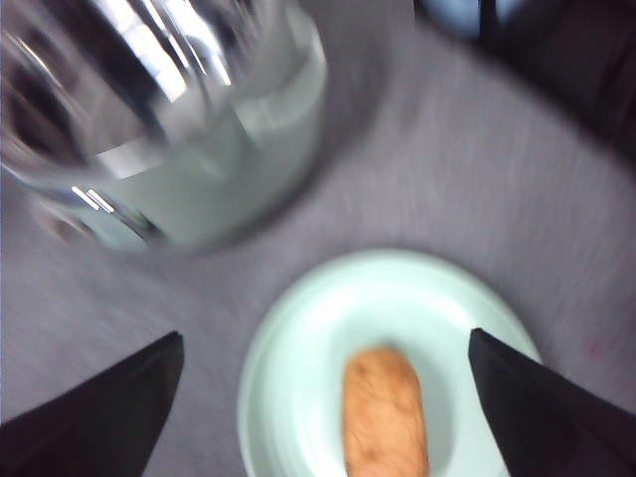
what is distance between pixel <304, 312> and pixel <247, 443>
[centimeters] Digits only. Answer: 9.5
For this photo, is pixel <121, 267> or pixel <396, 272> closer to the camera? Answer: pixel <396, 272>
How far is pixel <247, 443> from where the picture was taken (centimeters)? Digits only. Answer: 30.1
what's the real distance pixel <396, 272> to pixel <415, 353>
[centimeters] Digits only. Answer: 5.8
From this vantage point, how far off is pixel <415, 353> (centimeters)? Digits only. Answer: 31.8
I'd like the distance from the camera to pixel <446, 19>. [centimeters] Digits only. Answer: 36.7
